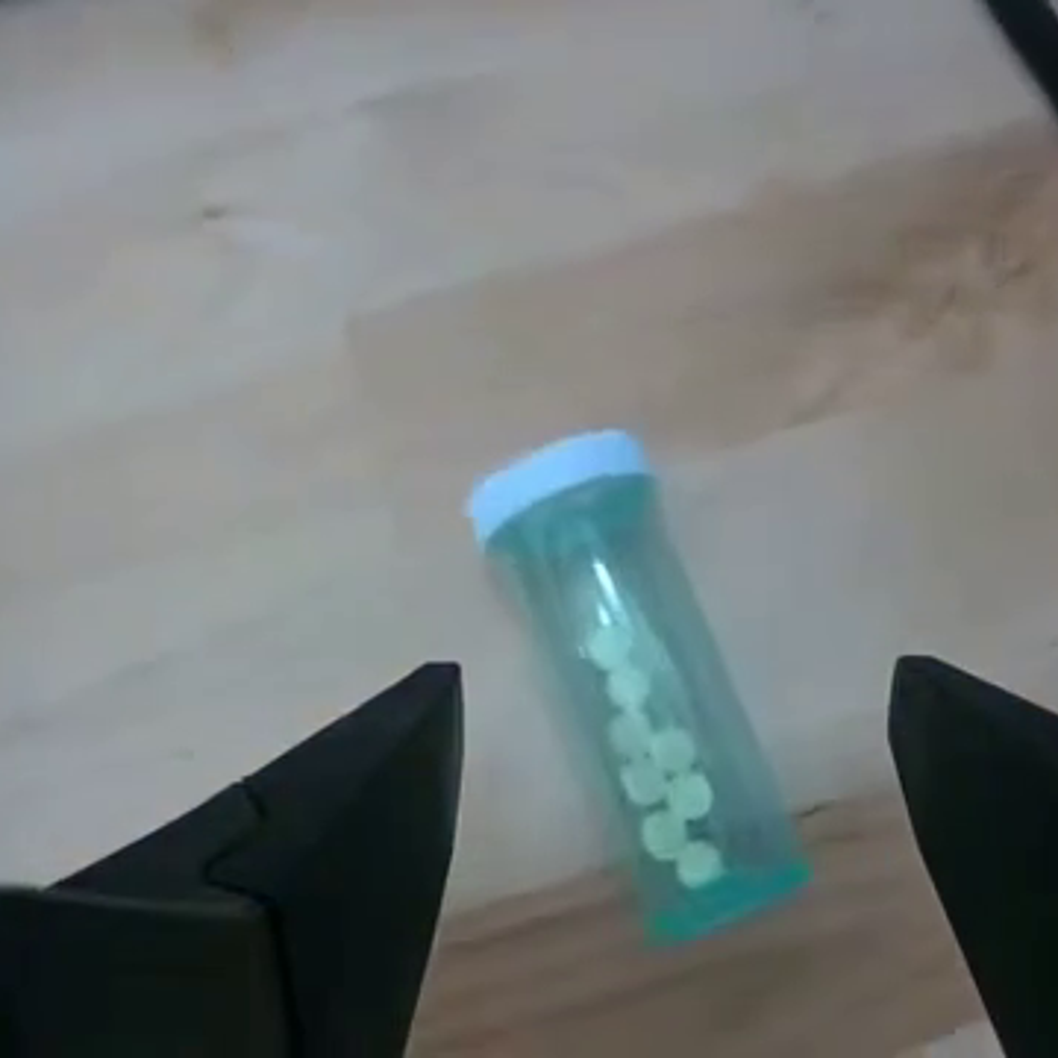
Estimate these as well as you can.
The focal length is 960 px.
- How long is the teal bottle seen at (639, 692), measured along its longest visible side?
A) 7 cm B) 33 cm C) 71 cm D) 15 cm
- A) 7 cm
- For my lab report, what is the width of the teal bottle seen at (639, 692)?
A) 1 cm B) 2 cm C) 6 cm D) 4 cm
- B) 2 cm
- Estimate depth: the desk seen at (171, 354).
A) 8 cm B) 16 cm
- B) 16 cm
- Say the depth of the teal bottle seen at (639, 692).
A) 13 cm B) 8 cm C) 3 cm D) 5 cm
- A) 13 cm
